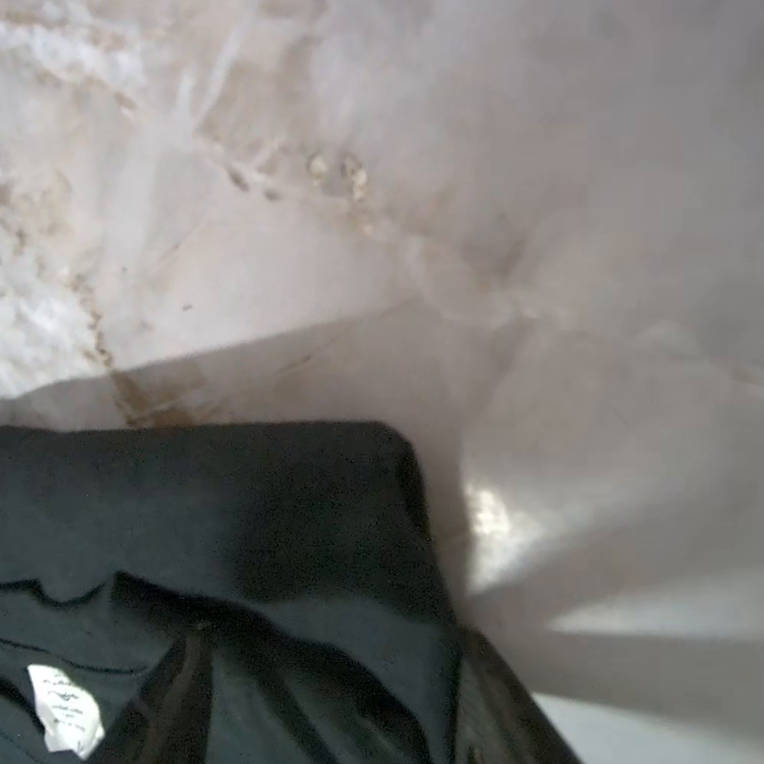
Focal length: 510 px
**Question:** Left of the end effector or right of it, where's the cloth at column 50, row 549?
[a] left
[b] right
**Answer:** a

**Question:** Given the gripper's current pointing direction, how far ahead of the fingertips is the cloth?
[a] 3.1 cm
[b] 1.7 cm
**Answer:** a

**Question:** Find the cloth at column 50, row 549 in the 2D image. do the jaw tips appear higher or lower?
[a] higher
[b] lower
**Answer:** b

